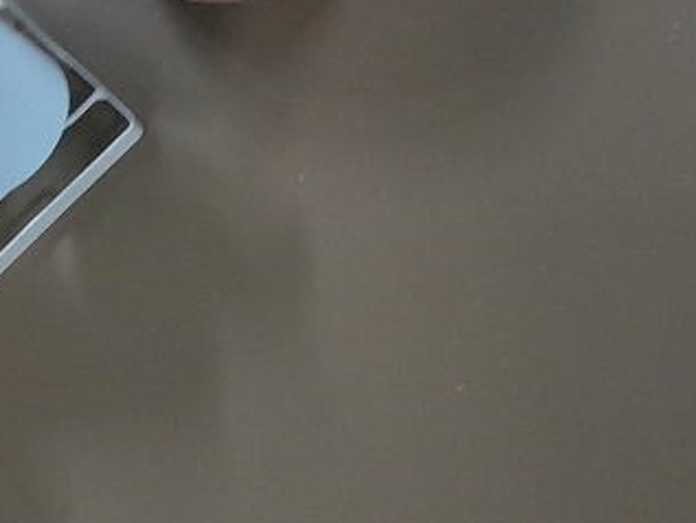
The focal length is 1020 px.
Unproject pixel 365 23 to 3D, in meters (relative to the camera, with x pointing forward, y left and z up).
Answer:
(0.497, -0.009, 0.118)

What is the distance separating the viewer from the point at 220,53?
1.646ft

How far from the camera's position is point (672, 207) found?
1.514 feet

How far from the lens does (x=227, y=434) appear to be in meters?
0.461

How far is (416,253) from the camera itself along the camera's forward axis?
1.539 feet

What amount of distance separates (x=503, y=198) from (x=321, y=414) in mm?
128

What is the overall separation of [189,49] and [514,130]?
166mm

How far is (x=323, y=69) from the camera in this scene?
49.4 centimetres

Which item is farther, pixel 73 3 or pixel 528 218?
pixel 73 3

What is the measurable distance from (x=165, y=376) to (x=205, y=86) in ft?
0.465

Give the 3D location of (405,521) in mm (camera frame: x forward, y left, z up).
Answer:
(445, -24, -110)

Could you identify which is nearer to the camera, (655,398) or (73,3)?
(655,398)

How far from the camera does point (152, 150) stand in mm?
494

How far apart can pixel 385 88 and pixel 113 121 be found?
0.440 feet

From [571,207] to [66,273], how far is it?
0.238m

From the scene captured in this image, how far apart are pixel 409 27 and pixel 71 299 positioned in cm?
20.8

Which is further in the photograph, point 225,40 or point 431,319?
point 225,40

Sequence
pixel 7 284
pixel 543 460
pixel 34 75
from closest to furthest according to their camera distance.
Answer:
pixel 34 75 → pixel 543 460 → pixel 7 284

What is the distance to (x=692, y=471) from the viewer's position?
17.20 inches

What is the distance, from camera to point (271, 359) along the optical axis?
466 mm

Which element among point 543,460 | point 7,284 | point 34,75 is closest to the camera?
point 34,75

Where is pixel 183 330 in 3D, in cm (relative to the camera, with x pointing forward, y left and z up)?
(47.3, 7.6, -3.2)

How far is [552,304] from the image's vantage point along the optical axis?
458 millimetres
